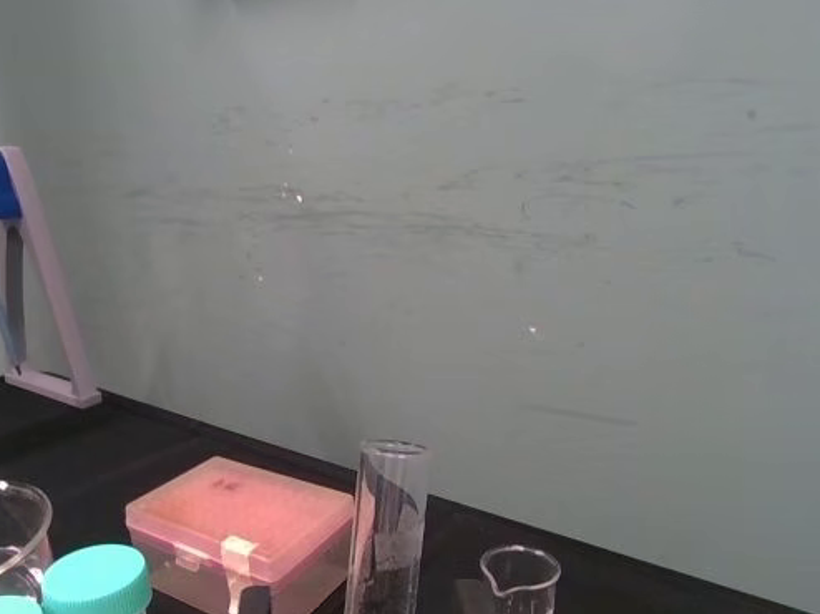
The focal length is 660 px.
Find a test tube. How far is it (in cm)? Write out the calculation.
Location: (390, 483)
Opposite edges: (348, 589), (415, 596)
Apparent size = √((415 − 348)² + (596 − 589)²) = 67 px
Real size ≈ 1.7 cm
Depth = focal length × real size ÷ apparent size = 660 × 1.7 ÷ 67 = 16.7 cm
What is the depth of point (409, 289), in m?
0.791
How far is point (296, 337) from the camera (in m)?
0.935
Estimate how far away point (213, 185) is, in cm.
94.8
